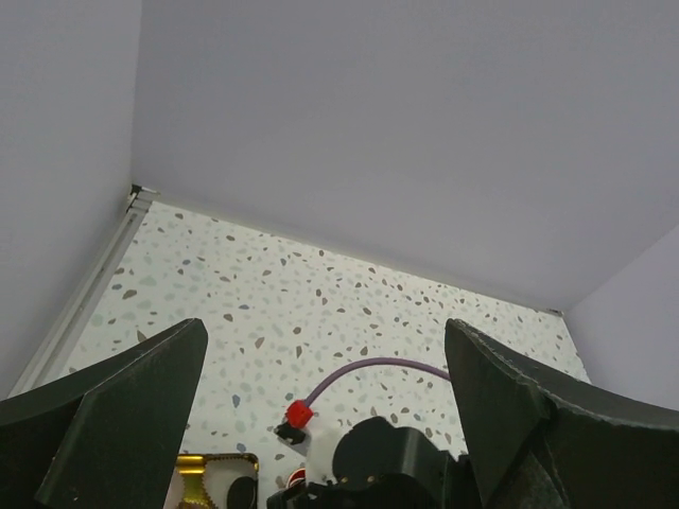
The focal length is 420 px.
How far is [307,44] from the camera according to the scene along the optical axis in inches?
26.94

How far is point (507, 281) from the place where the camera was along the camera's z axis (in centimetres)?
110.4

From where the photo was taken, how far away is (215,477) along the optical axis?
55.6cm

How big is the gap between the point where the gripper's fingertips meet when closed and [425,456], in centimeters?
19.2

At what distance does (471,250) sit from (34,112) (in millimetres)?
880

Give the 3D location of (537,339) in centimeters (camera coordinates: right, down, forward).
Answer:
(48.9, 21.0, 105.3)

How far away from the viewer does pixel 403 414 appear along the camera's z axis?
2.495ft

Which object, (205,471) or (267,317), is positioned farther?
(267,317)

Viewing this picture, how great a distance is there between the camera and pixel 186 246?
2.712 ft

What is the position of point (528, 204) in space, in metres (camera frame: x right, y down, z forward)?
(0.407, -0.120, 0.916)

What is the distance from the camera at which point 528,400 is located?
8.3 cm

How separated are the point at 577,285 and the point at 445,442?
63.1 cm

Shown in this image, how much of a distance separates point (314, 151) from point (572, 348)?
84.3 centimetres

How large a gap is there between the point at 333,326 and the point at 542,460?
76.5 cm

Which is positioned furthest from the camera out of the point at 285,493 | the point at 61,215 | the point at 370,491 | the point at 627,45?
the point at 627,45

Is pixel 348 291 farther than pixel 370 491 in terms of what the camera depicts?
Yes

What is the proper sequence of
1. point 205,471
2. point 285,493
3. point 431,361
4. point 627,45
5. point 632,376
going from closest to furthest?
point 285,493
point 205,471
point 627,45
point 431,361
point 632,376

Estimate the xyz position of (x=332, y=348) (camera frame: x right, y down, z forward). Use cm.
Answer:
(-2.6, 17.4, 79.8)

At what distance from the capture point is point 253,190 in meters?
0.900

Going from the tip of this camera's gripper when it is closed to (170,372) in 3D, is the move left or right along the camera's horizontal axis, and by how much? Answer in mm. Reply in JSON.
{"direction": "left", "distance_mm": 41}

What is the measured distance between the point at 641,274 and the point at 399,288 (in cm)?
60.8

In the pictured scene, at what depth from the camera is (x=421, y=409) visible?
78.0cm

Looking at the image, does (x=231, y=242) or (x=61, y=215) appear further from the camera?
(x=231, y=242)

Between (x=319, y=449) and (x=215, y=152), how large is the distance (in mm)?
661

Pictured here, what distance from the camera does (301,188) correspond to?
89.4 centimetres

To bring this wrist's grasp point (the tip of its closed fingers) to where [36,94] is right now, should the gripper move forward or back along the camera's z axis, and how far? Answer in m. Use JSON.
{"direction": "forward", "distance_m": 0.307}

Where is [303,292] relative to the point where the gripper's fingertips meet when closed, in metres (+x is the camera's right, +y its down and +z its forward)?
(-0.080, 0.047, 0.717)
